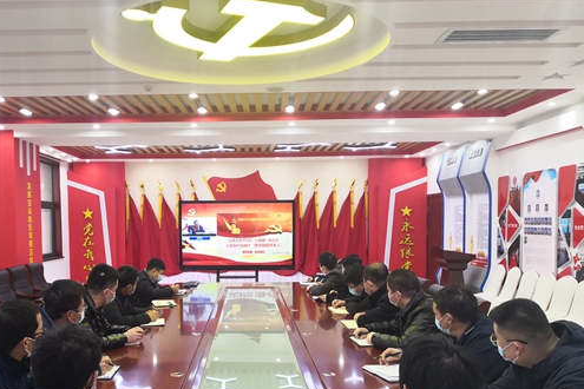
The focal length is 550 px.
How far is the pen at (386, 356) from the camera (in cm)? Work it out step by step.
Edges: (374, 357), (400, 357)
Actual size across the line of sight ≈ 14.6 cm
Size in pixels = 400 − 374 = 26 px
Distance from the camera = focal length × actual size / size in pixels = 550 × 14.6 / 26 = 308.8 cm
